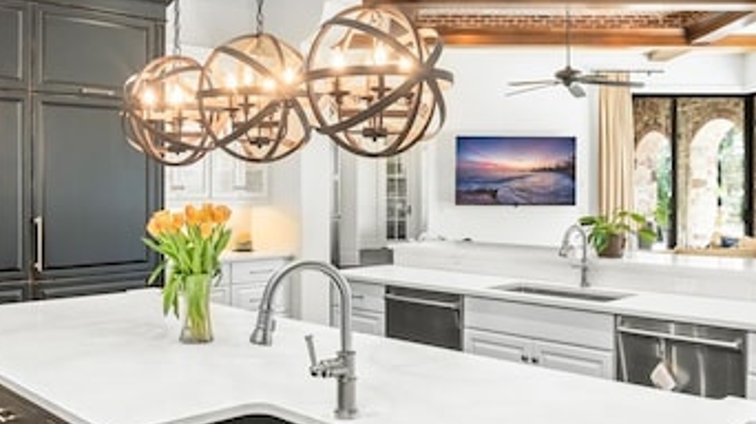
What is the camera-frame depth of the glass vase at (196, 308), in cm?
268.9
